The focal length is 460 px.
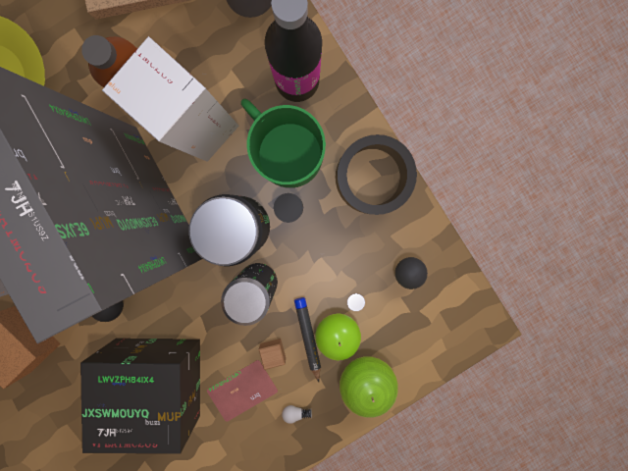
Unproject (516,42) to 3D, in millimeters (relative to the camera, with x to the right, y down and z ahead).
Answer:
(628, -597, 1412)

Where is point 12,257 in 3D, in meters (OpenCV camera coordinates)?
(-0.203, 0.015, 0.306)

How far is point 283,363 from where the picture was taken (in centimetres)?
60.6

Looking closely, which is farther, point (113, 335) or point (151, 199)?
point (113, 335)

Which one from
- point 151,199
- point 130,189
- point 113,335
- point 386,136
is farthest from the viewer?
point 113,335

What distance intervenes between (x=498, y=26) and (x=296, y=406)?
131.5cm

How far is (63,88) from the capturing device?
608mm

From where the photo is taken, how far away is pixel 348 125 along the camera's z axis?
2.016 ft

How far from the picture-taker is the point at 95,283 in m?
0.319

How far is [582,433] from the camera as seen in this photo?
150.0 cm

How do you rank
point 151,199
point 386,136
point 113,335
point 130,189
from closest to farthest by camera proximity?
point 130,189 → point 151,199 → point 386,136 → point 113,335

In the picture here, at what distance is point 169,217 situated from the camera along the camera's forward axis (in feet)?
1.815

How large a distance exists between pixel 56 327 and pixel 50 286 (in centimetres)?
2.8

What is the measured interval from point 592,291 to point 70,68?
154.8cm

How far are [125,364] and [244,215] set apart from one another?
22.9 centimetres

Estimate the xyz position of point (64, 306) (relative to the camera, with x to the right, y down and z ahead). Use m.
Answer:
(-0.169, 0.048, 0.309)

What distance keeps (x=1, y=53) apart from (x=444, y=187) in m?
1.179

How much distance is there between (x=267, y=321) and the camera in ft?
2.072

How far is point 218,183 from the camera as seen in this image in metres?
0.618

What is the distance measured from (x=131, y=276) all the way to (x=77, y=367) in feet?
1.131

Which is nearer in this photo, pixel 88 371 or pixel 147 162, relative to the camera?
pixel 88 371

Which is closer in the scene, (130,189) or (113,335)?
(130,189)

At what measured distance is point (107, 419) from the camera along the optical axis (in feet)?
1.761
